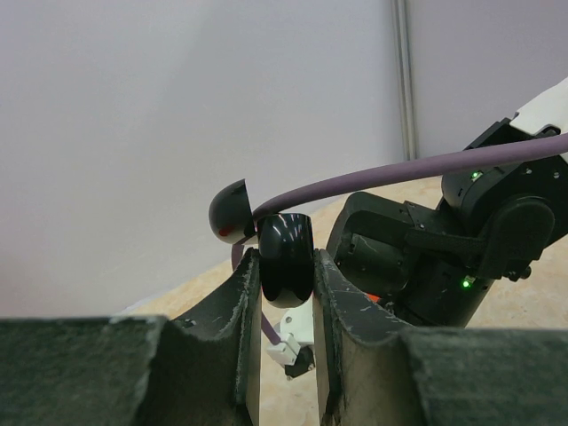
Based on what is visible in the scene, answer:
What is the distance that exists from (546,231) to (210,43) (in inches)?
23.22

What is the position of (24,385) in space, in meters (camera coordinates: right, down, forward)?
(-0.024, 0.015, 0.031)

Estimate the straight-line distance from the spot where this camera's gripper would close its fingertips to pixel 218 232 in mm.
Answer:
35

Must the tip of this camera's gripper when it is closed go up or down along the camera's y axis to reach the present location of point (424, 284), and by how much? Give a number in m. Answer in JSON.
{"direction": "down", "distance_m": 0.032}

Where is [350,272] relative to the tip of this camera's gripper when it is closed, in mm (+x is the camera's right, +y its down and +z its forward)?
(42, 22, 91)

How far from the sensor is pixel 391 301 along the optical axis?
0.260m

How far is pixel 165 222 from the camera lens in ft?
2.121

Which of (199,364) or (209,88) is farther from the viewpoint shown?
(209,88)

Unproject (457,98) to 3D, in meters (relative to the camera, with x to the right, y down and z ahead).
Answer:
(0.402, -0.273, 0.819)

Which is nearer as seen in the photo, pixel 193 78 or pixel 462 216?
pixel 462 216

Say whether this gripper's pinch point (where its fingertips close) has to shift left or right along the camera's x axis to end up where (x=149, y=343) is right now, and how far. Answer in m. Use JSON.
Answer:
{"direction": "left", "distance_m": 0.016}

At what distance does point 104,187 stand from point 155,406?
2.000 ft

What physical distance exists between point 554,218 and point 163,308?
0.597 m

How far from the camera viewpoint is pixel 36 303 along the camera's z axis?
558 mm

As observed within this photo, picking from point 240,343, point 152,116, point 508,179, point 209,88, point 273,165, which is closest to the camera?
point 240,343

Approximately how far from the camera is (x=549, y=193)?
0.645ft

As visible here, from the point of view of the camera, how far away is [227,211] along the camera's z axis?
127 millimetres

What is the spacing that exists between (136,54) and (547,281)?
700 mm

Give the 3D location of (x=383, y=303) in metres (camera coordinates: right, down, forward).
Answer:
(0.071, 0.066, 0.257)

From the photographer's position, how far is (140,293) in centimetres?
65.3

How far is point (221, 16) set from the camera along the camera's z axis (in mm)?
607

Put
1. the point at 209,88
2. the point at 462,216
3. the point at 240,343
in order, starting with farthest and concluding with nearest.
the point at 209,88 > the point at 462,216 > the point at 240,343

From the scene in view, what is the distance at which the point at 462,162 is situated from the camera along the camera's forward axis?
0.376 feet

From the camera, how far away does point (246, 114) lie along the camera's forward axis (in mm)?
683

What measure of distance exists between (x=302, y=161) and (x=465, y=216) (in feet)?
1.937

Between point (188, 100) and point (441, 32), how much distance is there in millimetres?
594

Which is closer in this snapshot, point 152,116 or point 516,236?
point 516,236
